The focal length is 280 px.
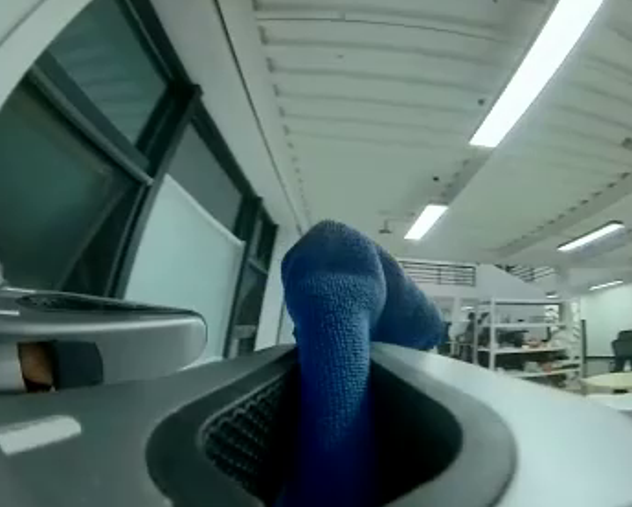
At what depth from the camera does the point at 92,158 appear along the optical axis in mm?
1002

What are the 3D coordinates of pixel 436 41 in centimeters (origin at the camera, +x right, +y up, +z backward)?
(65.4, 115.6, -115.5)

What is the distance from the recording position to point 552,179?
2175 millimetres

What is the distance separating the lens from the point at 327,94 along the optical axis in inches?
67.50

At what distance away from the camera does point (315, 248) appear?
0.109 m

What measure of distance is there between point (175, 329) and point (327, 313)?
75 millimetres

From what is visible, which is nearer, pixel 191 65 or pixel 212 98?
pixel 191 65

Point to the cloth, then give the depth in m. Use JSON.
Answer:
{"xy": [326, 373], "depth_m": 0.088}

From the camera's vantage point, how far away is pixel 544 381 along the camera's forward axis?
376.7 centimetres

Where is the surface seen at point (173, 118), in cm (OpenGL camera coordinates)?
(-83.4, 74.3, -138.3)

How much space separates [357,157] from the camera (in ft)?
7.935

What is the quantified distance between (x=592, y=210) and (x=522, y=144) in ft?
5.466

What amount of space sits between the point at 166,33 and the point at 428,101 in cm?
167.0

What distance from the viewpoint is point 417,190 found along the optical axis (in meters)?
2.837

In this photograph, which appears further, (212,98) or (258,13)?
(212,98)

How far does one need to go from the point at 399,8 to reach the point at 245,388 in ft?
5.333

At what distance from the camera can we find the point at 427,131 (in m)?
1.911

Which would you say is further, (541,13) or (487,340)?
(487,340)
